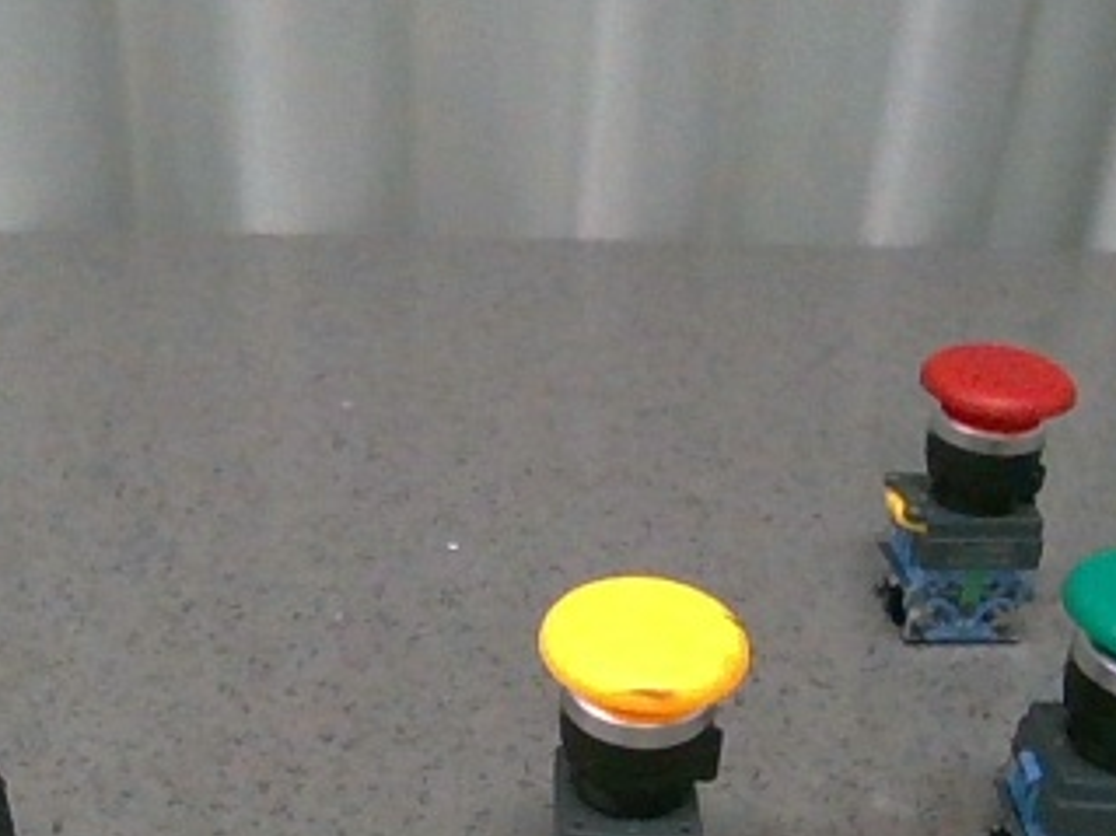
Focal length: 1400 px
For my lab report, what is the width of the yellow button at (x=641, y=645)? 3.9 centimeters
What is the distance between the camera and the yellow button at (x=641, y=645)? 25.8 centimeters
